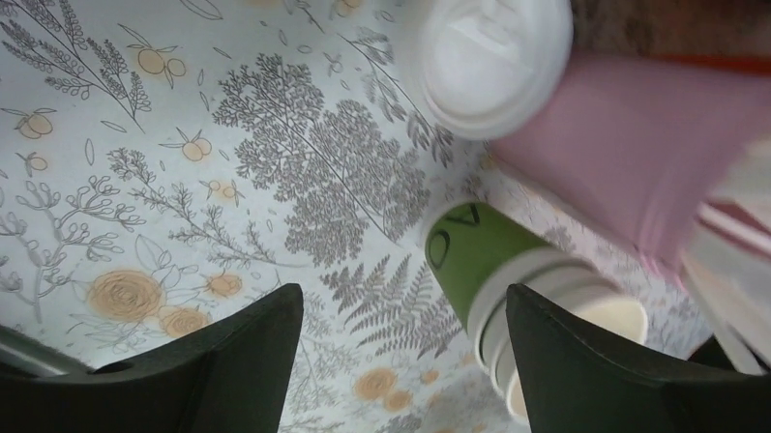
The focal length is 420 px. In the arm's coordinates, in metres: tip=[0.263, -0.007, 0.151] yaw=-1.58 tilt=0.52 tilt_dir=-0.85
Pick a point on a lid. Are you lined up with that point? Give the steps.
Lid: pixel (486, 48)
Where the gripper would land: (320, 159)
Gap right in the image ~ 0.087 m
Gap up in the image ~ 0.065 m
Image right, in the arm's axes = (cos(yaw), sin(yaw)) = (cos(-1.58), sin(-1.58)) = (-0.009, -1.000)
Image up, in the arm's axes = (-sin(yaw), cos(yaw)) = (1.000, -0.009)
Move = gap right * image right + gap up * image up = 0.087 * (-0.009, -1.000) + 0.065 * (1.000, -0.009) = (0.064, -0.088) m
Target = tip + move = (0.263, -0.007) + (0.064, -0.088) = (0.327, -0.095) m
Length of the move = sqrt(0.064**2 + (-0.088)**2) = 0.109 m
Lined up (within 0.02 m)? 0.109 >= 0.02, so no
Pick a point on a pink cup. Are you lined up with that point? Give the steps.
Pink cup: pixel (641, 129)
Where the gripper would land: (320, 159)
Gap right in the image ~ 0.130 m
Gap up in the image ~ 0.036 m
Image right, in the arm's axes = (cos(yaw), sin(yaw)) = (cos(-1.58), sin(-1.58)) = (-0.009, -1.000)
Image up, in the arm's axes = (-sin(yaw), cos(yaw)) = (1.000, -0.009)
Move = gap right * image right + gap up * image up = 0.130 * (-0.009, -1.000) + 0.036 * (1.000, -0.009) = (0.035, -0.130) m
Target = tip + move = (0.263, -0.007) + (0.035, -0.130) = (0.298, -0.137) m
Length of the move = sqrt(0.035**2 + (-0.130)**2) = 0.135 m
Lined up (within 0.02 m)? 0.135 >= 0.02, so no
